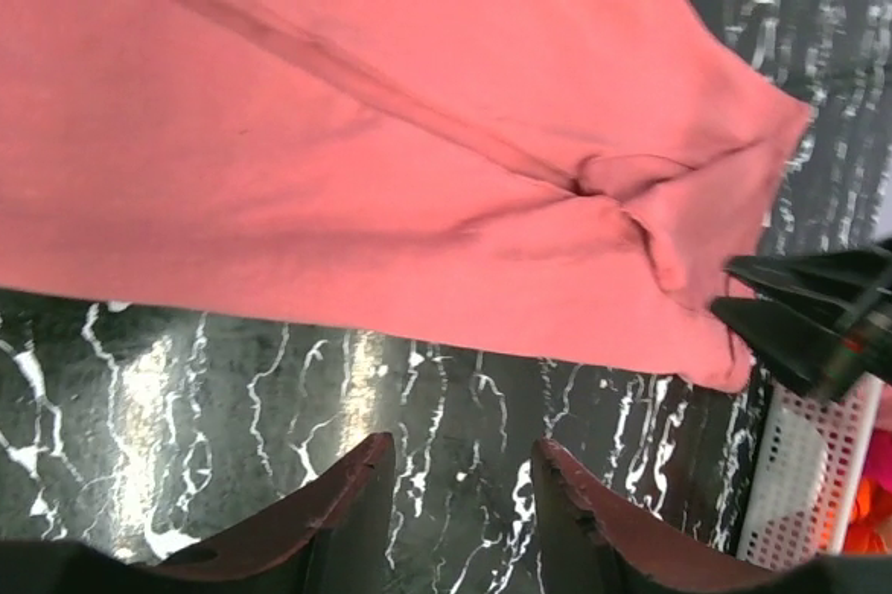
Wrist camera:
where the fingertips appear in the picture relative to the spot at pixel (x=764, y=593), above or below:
above
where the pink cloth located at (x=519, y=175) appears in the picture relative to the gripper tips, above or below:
above
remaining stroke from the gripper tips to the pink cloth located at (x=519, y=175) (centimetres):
21
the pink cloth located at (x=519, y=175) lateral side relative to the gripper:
right
